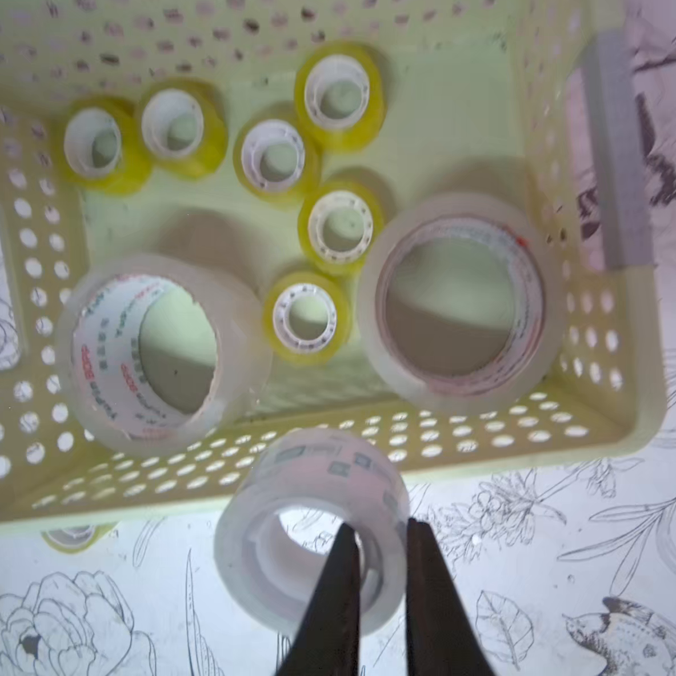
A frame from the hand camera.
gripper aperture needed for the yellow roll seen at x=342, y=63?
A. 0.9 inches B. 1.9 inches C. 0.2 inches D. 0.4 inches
B
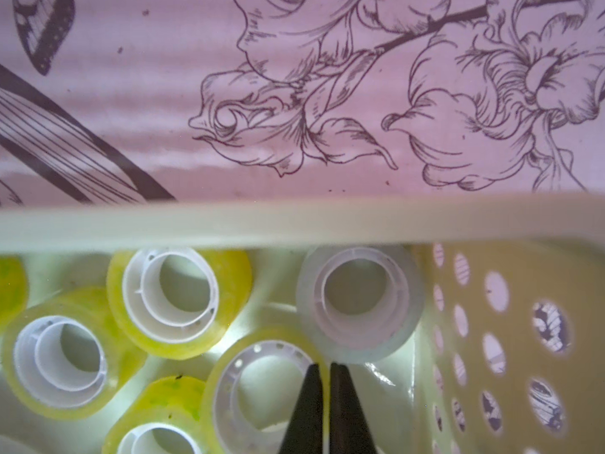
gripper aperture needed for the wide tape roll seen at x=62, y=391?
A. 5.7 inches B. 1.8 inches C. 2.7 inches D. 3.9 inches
B
